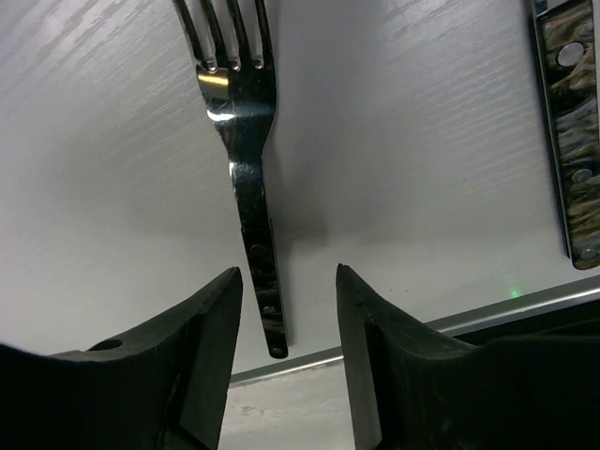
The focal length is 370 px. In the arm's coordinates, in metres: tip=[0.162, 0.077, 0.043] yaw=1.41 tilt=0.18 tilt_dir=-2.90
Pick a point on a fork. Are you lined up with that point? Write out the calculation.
Fork: pixel (238, 89)
Spot straight below the gripper: (293, 240)
Offset right in the image ≈ -0.014 m
Offset up in the image ≈ 0.070 m
Image right, in the arm's axes = (cos(yaw), sin(yaw)) = (cos(1.41), sin(1.41)) = (0.160, 0.987)
Image up, in the arm's axes = (-sin(yaw), cos(yaw)) = (-0.987, 0.160)
Move = offset right * image right + offset up * image up = -0.014 * (0.160, 0.987) + 0.070 * (-0.987, 0.160) = (-0.071, -0.003) m
Target = tip + move = (0.162, 0.077) + (-0.071, -0.003) = (0.091, 0.074) m
Distance to move = sqrt((-0.071)^2 + (-0.003)^2) = 0.071 m
Lined up (within 0.02 m)? 0.071 >= 0.02, so no
